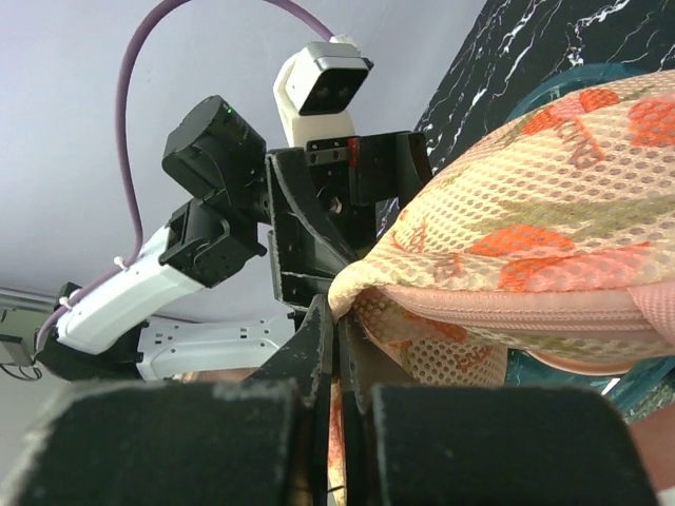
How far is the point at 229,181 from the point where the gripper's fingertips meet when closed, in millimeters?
201

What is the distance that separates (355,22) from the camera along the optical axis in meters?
0.654

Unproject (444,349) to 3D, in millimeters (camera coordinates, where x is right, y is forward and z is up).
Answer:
(36, 145, -32)

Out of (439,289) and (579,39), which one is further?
(579,39)

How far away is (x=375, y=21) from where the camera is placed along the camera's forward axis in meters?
0.662

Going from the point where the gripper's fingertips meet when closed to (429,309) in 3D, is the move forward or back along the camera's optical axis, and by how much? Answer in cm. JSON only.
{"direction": "back", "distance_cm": 3.7}

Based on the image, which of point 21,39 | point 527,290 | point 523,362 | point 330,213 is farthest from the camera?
point 21,39

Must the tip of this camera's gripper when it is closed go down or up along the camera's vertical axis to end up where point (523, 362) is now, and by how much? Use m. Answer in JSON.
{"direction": "down", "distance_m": 0.088}

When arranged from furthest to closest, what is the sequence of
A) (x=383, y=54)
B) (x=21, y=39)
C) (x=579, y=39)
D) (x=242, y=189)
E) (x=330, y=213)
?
(x=383, y=54), (x=21, y=39), (x=579, y=39), (x=242, y=189), (x=330, y=213)

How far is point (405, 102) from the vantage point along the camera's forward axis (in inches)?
29.41

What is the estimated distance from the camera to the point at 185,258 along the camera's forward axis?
0.368m

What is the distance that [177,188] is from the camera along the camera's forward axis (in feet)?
2.342

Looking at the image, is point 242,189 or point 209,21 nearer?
point 242,189

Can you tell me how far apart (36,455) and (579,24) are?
1.975 ft

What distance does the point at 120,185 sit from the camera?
67.2cm

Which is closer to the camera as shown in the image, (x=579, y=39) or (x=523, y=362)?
(x=523, y=362)

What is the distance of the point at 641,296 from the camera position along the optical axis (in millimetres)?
87

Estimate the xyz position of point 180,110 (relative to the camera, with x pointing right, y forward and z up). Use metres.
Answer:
(-0.255, 0.652, 0.234)

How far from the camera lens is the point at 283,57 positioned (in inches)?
25.71

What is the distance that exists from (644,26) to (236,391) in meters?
0.535

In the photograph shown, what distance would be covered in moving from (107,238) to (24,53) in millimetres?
294

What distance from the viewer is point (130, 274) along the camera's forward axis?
0.401 metres

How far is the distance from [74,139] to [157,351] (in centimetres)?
36.3

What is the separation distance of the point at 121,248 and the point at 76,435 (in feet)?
2.595

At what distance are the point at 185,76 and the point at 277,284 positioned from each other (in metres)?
0.508

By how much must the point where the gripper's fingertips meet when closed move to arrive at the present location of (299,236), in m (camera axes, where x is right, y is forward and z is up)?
(-0.025, 0.113, 0.033)

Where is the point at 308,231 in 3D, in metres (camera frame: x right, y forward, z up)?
(-0.019, 0.240, 0.015)
